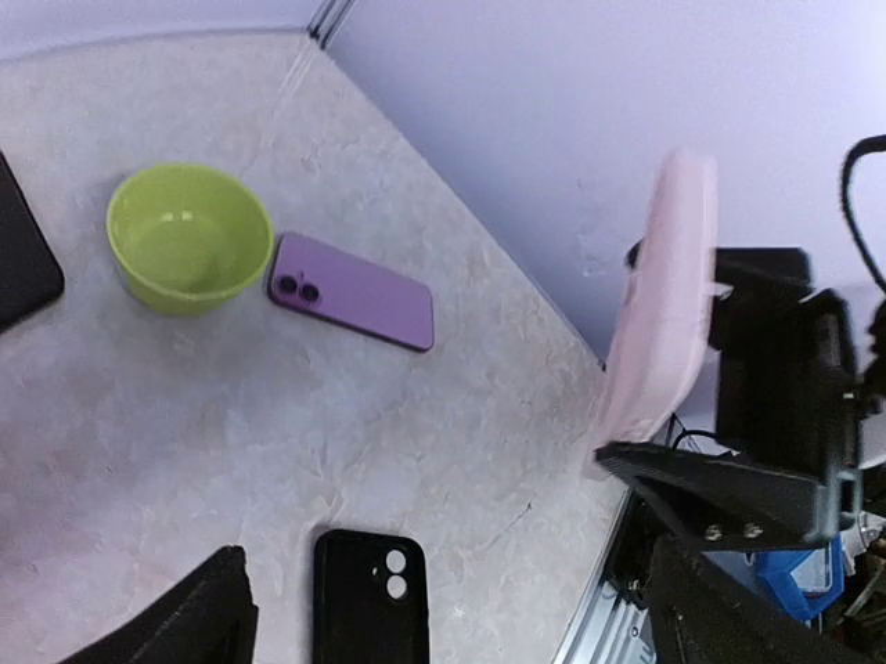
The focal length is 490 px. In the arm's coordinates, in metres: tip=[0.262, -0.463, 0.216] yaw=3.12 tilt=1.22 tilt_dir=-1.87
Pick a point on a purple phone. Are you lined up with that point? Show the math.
Purple phone: pixel (319, 280)
Going straight down, the gripper lands at: (238, 613)
Error right in the picture ≈ 0.014 m
Error up in the picture ≈ 0.249 m
Picture right, in the arm's axes = (cos(yaw), sin(yaw)) = (cos(3.12), sin(3.12)) = (-1.000, 0.022)
Picture up, in the arm's axes = (-sin(yaw), cos(yaw)) = (-0.022, -1.000)
Move = error right × picture right + error up × picture up = 0.014 × (-1.000, 0.022) + 0.249 × (-0.022, -1.000) = (-0.019, -0.249) m
Goal = tip + move = (0.262, -0.463) + (-0.019, -0.249) = (0.243, -0.712) m
Distance to move = √((-0.019)² + (-0.249)²) = 0.250 m
Lined up (within 0.02 m)? 0.250 ≥ 0.02, so no
